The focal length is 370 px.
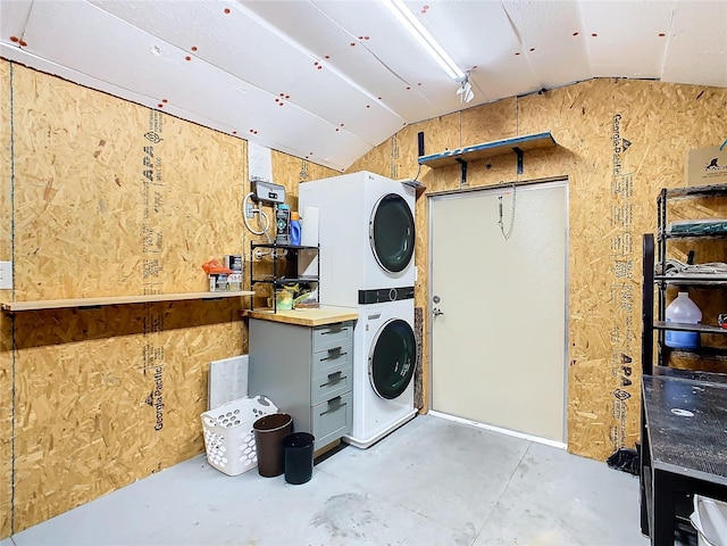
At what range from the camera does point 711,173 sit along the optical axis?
2.12 meters

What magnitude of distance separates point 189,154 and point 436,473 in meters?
2.70

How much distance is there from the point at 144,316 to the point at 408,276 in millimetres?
1997

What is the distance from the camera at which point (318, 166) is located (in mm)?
3543

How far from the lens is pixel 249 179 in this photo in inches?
116

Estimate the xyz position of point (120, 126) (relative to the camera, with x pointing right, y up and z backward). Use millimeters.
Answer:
(-1447, 871, -2213)

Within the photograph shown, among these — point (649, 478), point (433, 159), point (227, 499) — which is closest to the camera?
point (649, 478)

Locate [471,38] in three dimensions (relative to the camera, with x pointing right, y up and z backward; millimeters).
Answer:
(626, 1354, -2141)

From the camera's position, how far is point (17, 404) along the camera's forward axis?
1.86 m

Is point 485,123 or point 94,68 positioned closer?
point 94,68

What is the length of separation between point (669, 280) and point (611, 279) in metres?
0.50

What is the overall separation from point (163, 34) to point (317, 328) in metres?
1.85

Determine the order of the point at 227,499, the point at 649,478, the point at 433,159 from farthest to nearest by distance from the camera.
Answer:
the point at 433,159
the point at 227,499
the point at 649,478

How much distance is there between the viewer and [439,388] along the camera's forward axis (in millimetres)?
3359

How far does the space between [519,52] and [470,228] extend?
1.32 m

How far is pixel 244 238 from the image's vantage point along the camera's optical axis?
2928 mm

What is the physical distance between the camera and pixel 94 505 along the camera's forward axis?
2061mm

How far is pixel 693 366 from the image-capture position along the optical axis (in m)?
2.29

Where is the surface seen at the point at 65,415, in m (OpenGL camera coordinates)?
(-1.62, -0.77, -2.02)

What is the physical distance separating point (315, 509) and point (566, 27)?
2.97m

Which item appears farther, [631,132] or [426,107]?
[426,107]

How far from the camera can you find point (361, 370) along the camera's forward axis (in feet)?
8.99

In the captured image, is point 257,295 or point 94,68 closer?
point 94,68
